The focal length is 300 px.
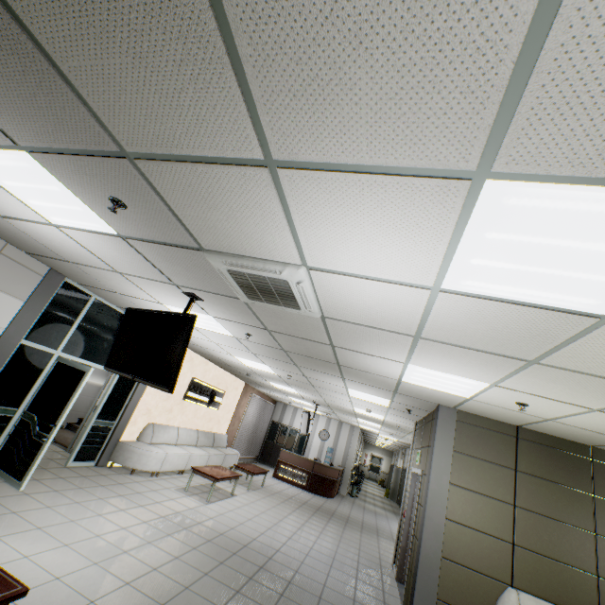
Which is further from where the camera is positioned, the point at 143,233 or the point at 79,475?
the point at 79,475

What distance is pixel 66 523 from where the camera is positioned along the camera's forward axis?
4219 millimetres

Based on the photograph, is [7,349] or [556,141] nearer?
[556,141]

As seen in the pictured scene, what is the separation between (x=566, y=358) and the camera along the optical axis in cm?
249

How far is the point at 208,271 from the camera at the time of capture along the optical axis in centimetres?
321

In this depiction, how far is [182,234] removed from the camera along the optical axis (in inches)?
104

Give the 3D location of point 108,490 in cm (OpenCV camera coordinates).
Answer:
(-374, 362, 583)

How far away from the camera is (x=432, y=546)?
15.0 ft

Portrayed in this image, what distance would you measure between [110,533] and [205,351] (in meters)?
4.63

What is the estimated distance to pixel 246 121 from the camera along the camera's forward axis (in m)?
1.41

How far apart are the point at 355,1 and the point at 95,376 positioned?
12.0 metres

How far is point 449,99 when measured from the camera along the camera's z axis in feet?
3.52

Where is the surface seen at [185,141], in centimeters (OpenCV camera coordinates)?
(-63, -87, 164)

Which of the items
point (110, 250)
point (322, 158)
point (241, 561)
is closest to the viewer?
point (322, 158)

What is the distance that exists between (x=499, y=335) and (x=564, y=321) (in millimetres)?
487

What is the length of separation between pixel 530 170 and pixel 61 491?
24.1 ft

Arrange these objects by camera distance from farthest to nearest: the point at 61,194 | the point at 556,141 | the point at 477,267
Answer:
1. the point at 61,194
2. the point at 477,267
3. the point at 556,141

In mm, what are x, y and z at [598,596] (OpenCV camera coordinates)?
(3961, 3923, 4043)

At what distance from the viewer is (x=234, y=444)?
13.4 meters

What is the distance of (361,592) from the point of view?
206 inches

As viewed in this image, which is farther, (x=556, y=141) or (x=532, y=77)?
(x=556, y=141)

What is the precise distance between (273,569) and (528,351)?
5199 mm

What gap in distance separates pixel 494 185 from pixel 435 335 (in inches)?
71.1
